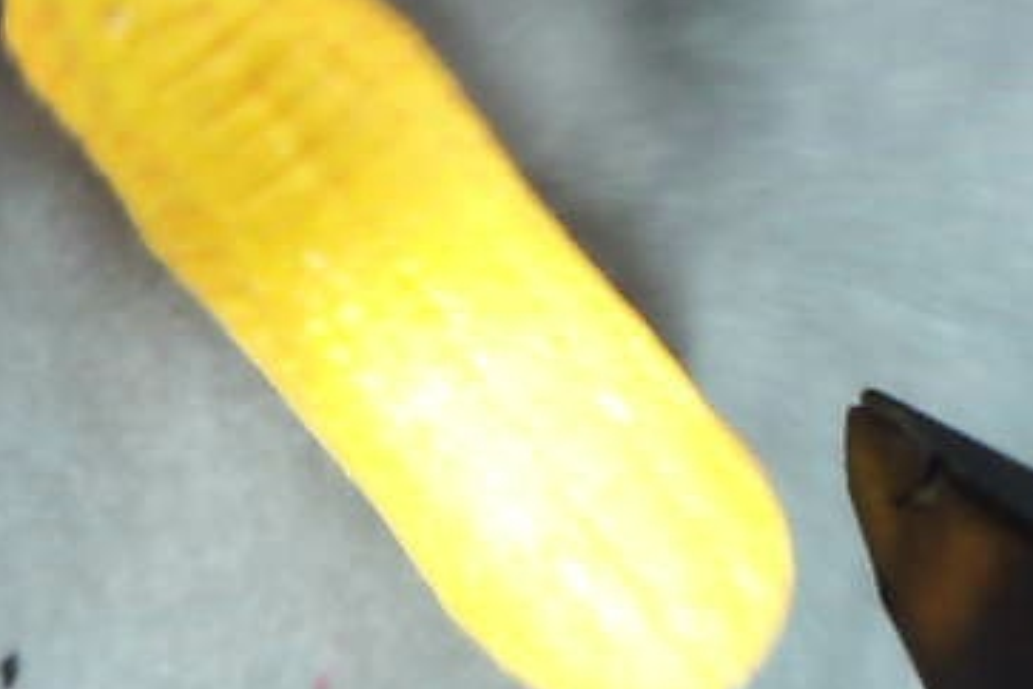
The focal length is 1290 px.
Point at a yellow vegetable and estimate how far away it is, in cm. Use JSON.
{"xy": [277, 126], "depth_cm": 13.6}
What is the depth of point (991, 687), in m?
0.107
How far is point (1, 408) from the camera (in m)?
0.162
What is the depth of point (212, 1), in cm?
13.4
